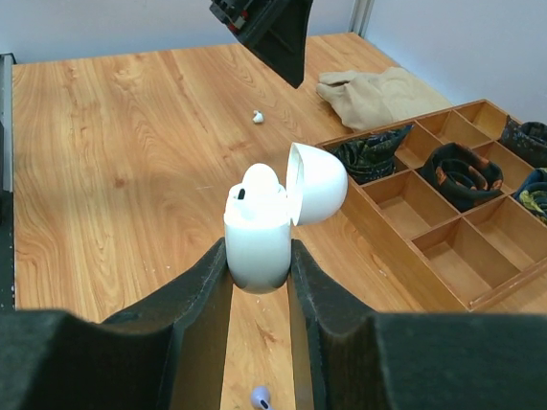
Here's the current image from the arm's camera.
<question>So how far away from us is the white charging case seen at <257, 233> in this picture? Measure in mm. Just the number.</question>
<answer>109</answer>
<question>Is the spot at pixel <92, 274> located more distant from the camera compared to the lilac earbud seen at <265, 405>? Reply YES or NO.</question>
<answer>YES</answer>
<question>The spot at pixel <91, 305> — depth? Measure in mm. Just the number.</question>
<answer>351</answer>
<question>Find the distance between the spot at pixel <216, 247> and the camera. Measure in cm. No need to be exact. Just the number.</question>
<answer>13</answer>
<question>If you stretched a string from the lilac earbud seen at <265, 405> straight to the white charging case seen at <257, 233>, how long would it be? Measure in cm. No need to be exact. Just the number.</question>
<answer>24</answer>
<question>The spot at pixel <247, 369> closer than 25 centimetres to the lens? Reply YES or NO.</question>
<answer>NO</answer>
